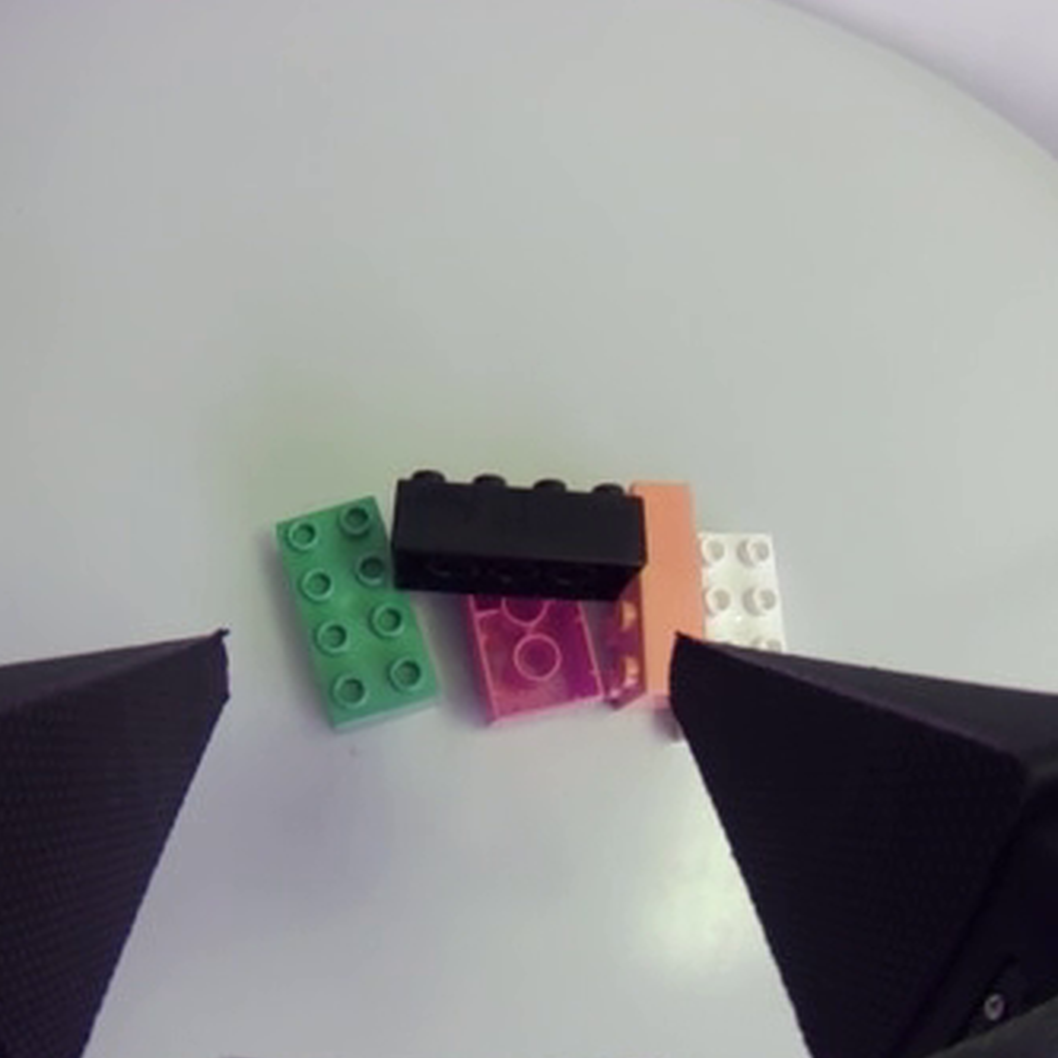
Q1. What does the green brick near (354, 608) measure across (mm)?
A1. The green brick near (354, 608): about 31 mm.

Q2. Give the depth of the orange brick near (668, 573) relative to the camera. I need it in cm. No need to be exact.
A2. The depth is 20 cm.

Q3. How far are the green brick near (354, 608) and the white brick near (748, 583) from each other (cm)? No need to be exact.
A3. Close to 12 cm.

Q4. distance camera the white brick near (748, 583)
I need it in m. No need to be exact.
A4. The camera is 0.21 m from the white brick near (748, 583).

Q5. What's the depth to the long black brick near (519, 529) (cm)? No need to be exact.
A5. Roughly 17 cm from the viewpoint.

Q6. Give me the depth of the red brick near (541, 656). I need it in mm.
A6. I'd say 197 mm.

